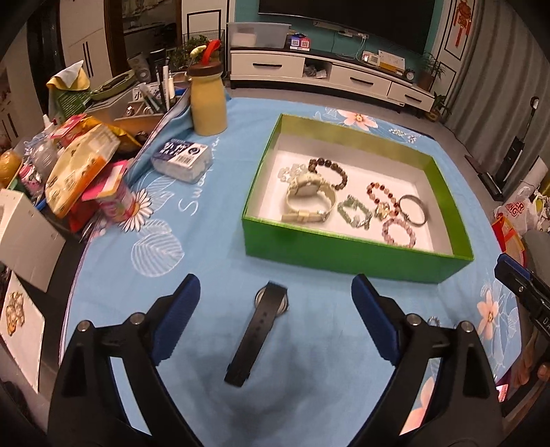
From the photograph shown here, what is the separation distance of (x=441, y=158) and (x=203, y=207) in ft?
1.968

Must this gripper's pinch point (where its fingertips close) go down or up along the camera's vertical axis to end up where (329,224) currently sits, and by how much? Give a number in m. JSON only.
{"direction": "up", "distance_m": 0.026}

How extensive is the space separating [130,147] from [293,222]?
1.085 ft

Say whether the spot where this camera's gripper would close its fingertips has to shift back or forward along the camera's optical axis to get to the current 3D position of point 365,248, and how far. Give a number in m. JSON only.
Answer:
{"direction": "forward", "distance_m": 0.048}

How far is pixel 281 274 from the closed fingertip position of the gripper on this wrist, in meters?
0.098

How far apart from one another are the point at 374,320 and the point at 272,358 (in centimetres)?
13.5

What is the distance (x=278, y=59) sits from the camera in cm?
134.3

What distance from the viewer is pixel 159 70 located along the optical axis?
11.20 inches

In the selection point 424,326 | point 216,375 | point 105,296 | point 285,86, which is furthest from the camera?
point 285,86

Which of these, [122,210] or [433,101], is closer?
[122,210]

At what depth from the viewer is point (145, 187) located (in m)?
0.279

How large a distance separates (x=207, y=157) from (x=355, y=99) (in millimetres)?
1912

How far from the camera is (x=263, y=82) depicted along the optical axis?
5.102 ft

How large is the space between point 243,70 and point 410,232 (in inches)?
68.74

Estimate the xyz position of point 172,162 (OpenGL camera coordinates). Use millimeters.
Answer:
(-149, 80, -273)

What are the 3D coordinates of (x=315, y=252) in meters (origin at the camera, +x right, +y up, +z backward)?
(0.039, -0.034, -0.200)

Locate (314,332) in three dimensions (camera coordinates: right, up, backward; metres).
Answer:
(0.040, -0.116, -0.189)

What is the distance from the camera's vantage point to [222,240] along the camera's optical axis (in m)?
0.243

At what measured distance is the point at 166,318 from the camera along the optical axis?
71 mm

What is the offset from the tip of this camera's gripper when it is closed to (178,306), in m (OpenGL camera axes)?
(-0.044, -0.006, 0.047)

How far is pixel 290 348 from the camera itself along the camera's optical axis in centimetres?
17.8

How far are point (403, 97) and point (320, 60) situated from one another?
0.900 meters

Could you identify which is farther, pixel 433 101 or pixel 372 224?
pixel 433 101

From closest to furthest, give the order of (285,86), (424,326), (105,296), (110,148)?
1. (424,326)
2. (105,296)
3. (110,148)
4. (285,86)

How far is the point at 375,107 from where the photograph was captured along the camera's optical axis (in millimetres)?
1684

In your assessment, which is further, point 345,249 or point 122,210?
point 122,210

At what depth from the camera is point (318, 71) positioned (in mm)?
1508
